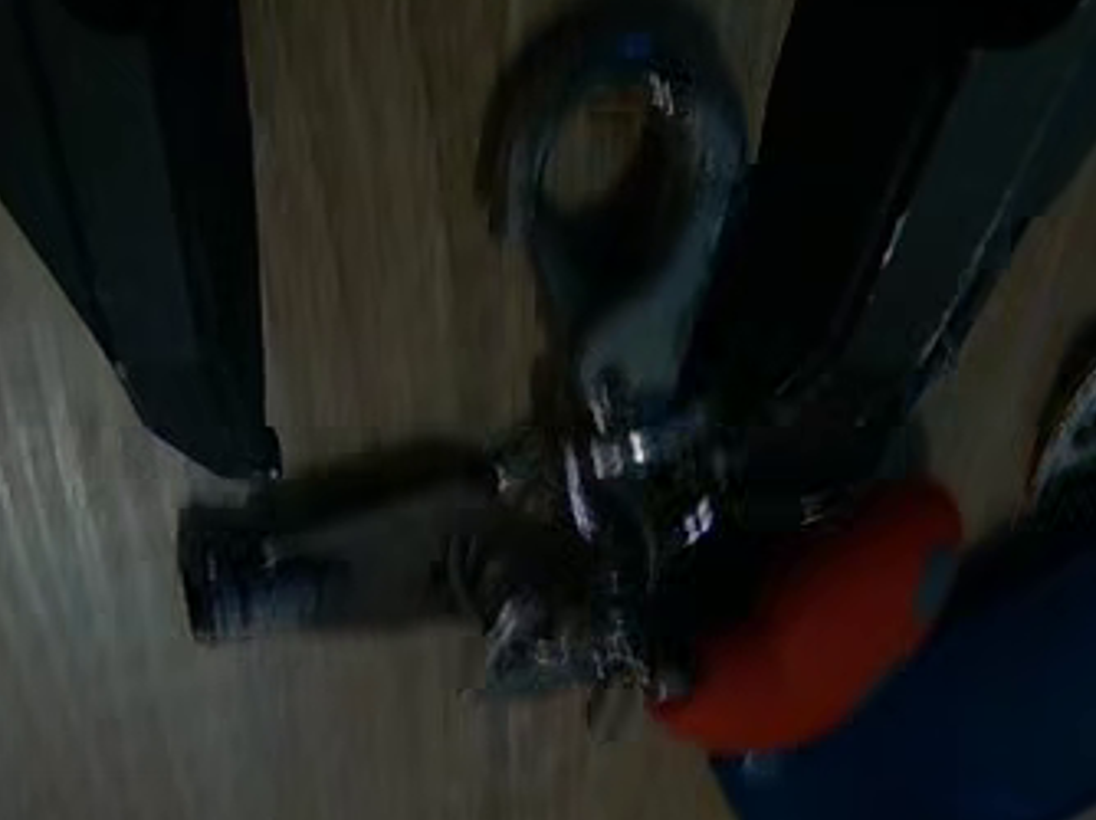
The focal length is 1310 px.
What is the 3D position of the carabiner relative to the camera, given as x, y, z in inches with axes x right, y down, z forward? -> (1.0, -1.6, 5.3)
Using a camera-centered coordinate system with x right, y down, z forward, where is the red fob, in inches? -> (2.1, 0.1, 6.1)
